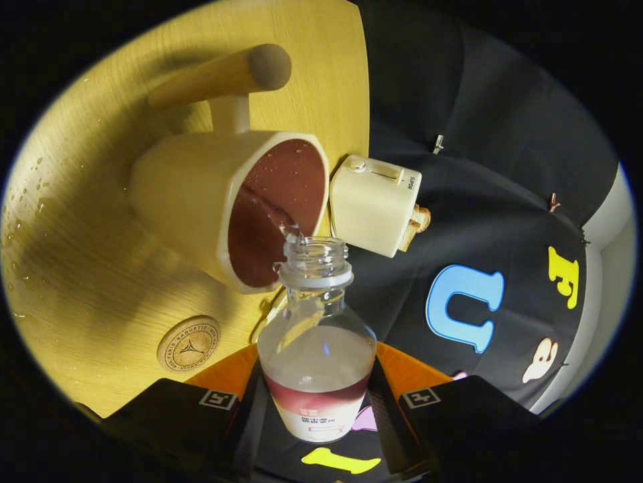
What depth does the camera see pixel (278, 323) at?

9.8 centimetres

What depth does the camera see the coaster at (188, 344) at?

18.0 centimetres

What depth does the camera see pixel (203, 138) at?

6.9 centimetres

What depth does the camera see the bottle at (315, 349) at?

8.5 centimetres

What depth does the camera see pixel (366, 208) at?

38.7 centimetres

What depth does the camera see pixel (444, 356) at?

50.7 centimetres

